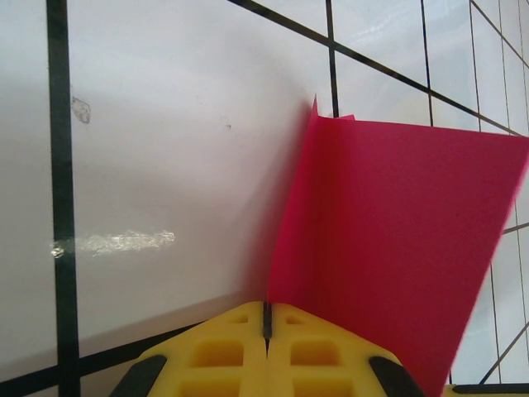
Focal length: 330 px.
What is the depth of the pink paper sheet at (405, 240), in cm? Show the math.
Real span ≈ 5.9 cm
Edges: (289, 197), (485, 270)
Span in pixels = √((485 - 289)² + (270 - 197)²) = 209 px
Depth = focal length · real span / span in pixels = 330 · 5.9 / 209 = 9.3 cm
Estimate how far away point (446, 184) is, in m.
0.087
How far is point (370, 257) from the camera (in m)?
0.102
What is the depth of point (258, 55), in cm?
10.9
